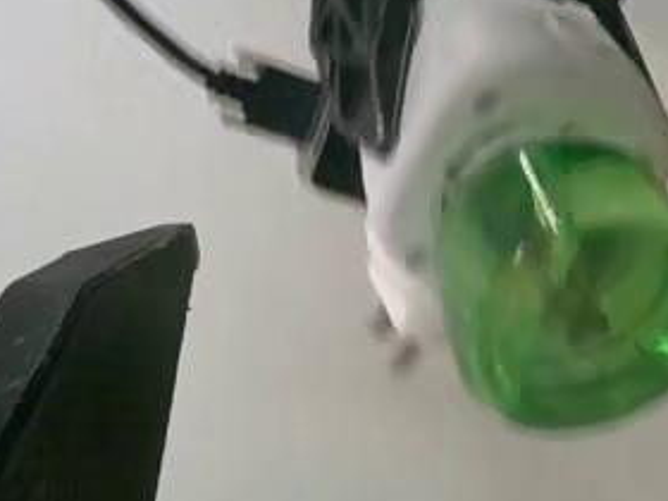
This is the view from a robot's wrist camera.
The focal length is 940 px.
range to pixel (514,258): 5.5 inches.
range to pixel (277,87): 9.6 inches.
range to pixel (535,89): 6.2 inches.
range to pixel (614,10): 8.9 inches.
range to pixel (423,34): 7.0 inches.
